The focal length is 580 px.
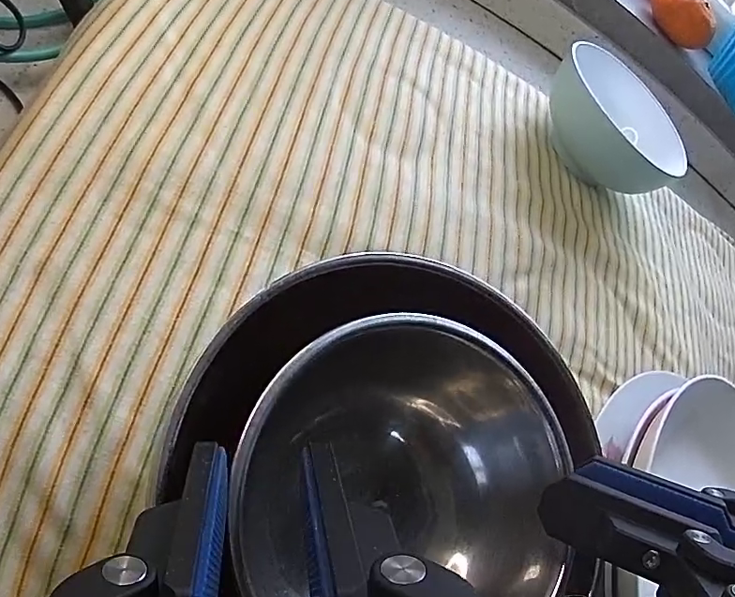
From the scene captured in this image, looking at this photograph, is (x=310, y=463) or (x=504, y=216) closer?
(x=310, y=463)

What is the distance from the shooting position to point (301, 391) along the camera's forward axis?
14.4cm

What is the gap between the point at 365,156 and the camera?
10.86 inches

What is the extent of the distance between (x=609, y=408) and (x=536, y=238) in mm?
102

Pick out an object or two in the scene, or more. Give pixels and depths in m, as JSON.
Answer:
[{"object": "striped cloth", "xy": [183, 157], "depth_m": 0.226}, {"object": "steel bowl", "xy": [417, 439], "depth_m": 0.169}, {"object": "dark plate", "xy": [277, 326], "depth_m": 0.140}]

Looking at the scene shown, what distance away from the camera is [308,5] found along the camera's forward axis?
31.2 cm

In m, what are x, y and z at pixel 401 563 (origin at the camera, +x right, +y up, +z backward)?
(0.006, -0.039, -0.079)

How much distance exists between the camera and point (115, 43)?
0.229m

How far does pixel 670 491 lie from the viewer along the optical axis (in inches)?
5.86

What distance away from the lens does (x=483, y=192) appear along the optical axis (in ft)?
0.998

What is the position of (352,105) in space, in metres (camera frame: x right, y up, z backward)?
(-0.006, 0.100, -0.288)

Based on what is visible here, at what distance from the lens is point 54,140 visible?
0.200 metres

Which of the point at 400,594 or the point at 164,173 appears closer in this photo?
the point at 400,594

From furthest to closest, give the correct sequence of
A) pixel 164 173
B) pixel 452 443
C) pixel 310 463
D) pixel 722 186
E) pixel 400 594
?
1. pixel 722 186
2. pixel 164 173
3. pixel 452 443
4. pixel 310 463
5. pixel 400 594

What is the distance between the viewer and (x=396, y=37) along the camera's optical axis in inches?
13.27

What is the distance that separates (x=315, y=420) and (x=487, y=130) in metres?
0.243

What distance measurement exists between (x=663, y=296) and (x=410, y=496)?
276mm

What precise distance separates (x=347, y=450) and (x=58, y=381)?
0.326 ft
